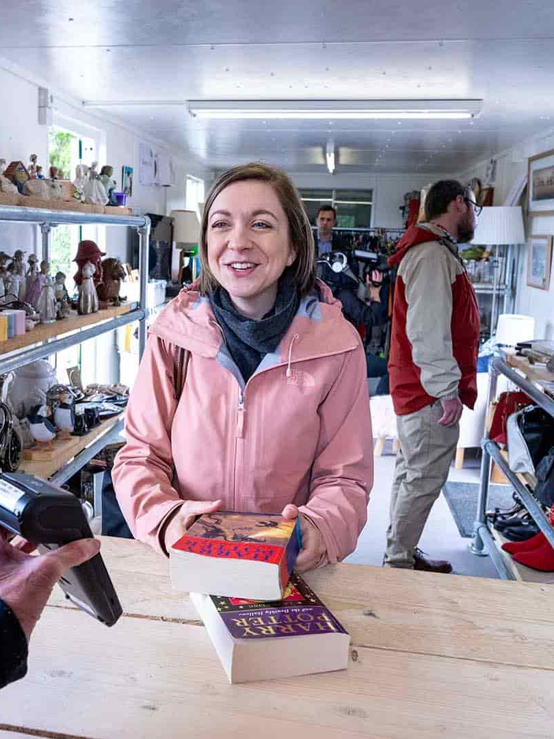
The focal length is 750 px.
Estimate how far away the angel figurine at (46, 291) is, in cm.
342.8
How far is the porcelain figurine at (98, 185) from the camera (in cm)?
387.7
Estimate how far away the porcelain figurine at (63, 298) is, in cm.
363.8
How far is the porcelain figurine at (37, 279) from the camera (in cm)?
339.1
